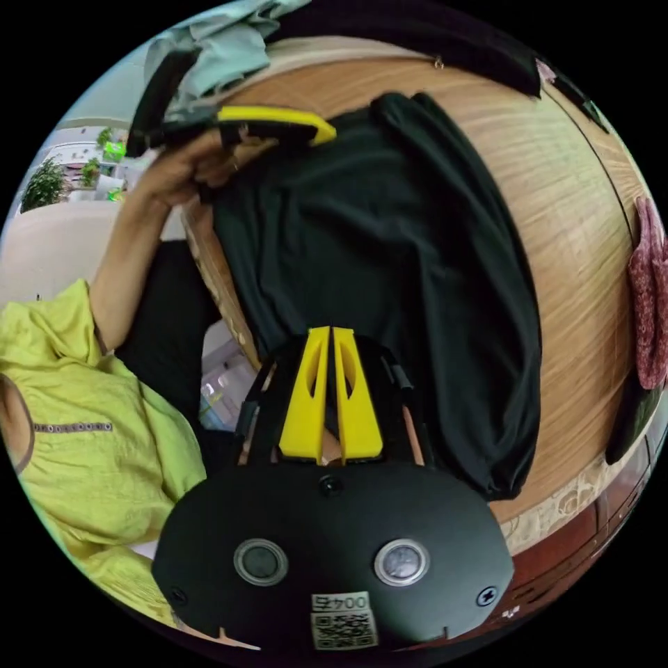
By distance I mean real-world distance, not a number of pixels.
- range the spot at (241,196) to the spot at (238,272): 0.061m.
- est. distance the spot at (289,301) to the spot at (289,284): 0.011m.
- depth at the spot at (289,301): 0.123m.
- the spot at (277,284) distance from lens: 0.122m.
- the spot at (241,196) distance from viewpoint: 0.113m.
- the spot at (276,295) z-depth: 0.122m.
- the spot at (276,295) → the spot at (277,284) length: 0.007m.
